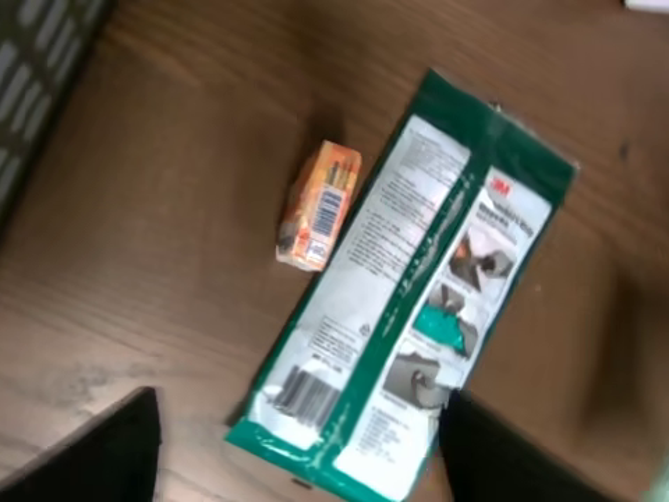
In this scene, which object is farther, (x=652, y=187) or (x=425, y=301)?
(x=652, y=187)

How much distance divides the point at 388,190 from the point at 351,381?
0.134 meters

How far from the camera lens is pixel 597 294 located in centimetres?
38.8

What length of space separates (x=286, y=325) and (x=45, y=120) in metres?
0.195

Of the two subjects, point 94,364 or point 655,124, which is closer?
point 94,364

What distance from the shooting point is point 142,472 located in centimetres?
8.4

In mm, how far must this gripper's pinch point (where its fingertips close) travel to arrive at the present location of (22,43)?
186

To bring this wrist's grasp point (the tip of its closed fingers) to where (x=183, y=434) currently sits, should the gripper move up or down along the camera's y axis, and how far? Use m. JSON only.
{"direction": "down", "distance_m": 0.089}

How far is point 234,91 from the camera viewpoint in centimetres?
30.5

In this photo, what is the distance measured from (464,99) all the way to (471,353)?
187mm

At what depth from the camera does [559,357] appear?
1.236 feet

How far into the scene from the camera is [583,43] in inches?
15.18

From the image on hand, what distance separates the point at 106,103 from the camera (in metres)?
0.282

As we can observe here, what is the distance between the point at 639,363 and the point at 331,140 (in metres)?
0.318

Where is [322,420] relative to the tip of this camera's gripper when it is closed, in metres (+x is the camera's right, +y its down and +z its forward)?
(0.001, 0.079, 0.207)

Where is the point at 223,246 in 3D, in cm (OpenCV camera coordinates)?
(-7.5, -0.3, 30.2)

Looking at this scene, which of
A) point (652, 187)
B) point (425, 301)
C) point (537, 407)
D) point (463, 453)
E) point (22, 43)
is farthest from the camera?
point (652, 187)

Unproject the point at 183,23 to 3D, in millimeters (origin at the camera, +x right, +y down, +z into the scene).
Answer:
(-102, -154, 296)

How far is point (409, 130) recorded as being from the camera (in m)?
0.334

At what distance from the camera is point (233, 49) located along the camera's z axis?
305 millimetres

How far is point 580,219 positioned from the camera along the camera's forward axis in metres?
0.383

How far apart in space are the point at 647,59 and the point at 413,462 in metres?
0.382

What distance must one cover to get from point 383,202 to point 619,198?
21.4 centimetres

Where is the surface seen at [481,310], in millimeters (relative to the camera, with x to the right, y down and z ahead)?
(102, 41, 327)

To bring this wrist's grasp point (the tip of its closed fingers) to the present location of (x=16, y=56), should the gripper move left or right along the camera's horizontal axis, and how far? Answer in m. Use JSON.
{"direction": "left", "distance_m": 0.121}

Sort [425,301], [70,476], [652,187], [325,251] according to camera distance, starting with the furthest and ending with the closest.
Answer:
[652,187] → [425,301] → [325,251] → [70,476]

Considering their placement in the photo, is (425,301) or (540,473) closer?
(540,473)
